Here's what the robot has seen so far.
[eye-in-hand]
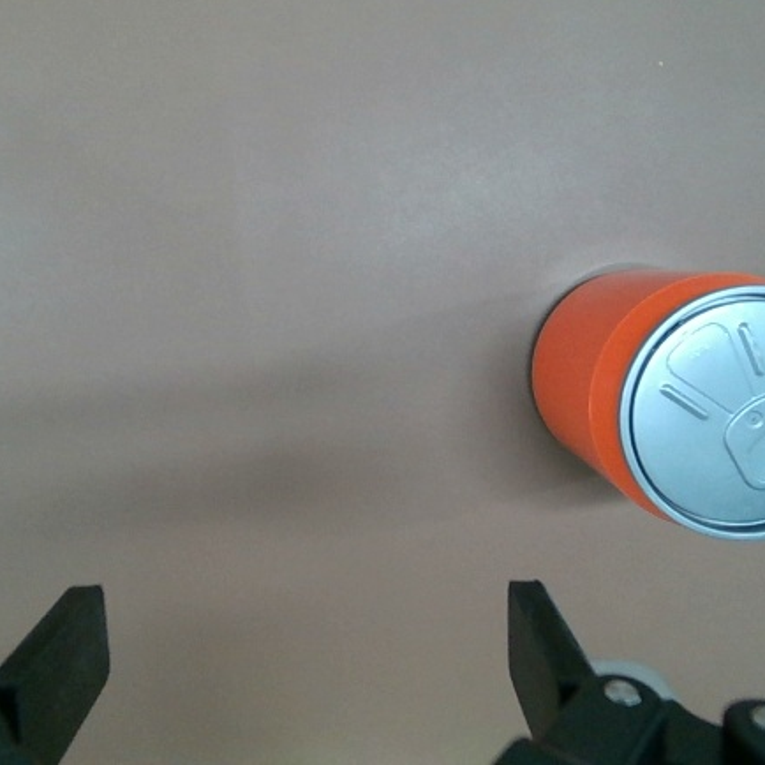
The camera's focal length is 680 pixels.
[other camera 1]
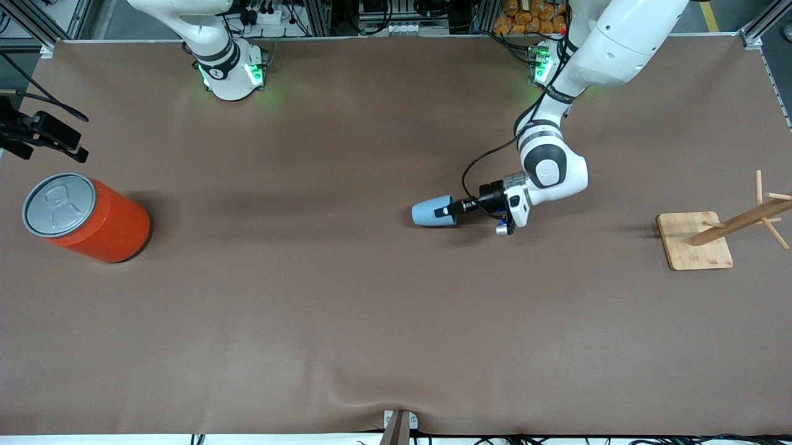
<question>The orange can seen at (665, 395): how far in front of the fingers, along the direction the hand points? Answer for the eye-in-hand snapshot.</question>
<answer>26.8 centimeters forward.</answer>
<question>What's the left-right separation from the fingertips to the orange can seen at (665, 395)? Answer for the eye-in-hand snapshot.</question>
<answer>21.2 centimeters right, roughly.</answer>
